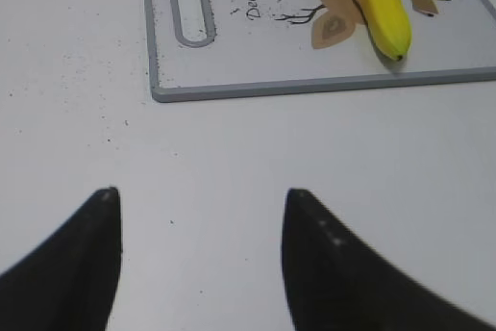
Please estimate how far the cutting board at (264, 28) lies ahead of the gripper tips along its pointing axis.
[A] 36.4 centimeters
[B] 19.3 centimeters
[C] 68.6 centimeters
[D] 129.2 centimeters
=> [A] 36.4 centimeters
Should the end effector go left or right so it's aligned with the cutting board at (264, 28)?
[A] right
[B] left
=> [A] right
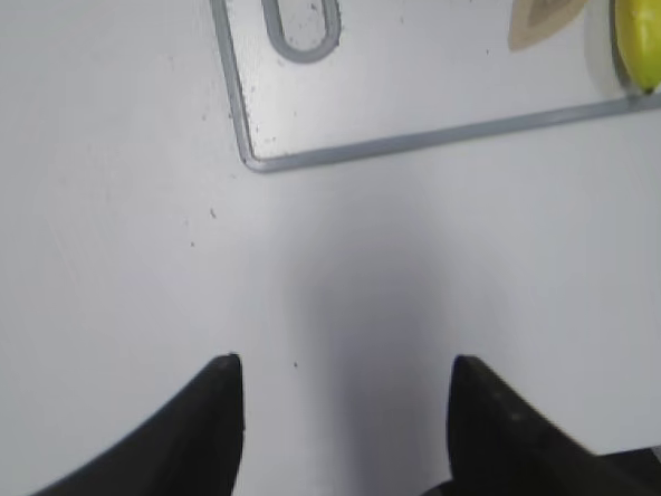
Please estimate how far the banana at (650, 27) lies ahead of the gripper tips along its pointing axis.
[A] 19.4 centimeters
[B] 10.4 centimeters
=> [A] 19.4 centimeters
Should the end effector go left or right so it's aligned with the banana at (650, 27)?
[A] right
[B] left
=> [A] right
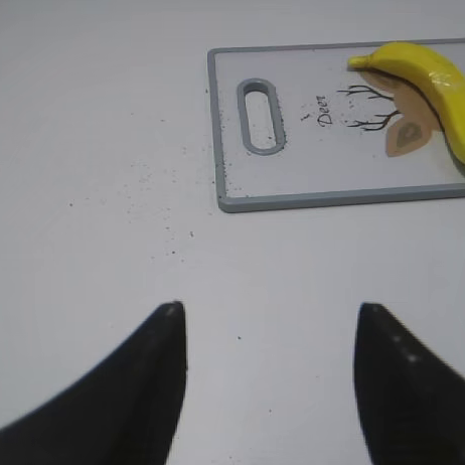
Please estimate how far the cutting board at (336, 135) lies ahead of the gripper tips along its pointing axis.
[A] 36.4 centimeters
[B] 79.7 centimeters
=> [A] 36.4 centimeters
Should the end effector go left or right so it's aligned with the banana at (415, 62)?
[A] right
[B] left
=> [A] right
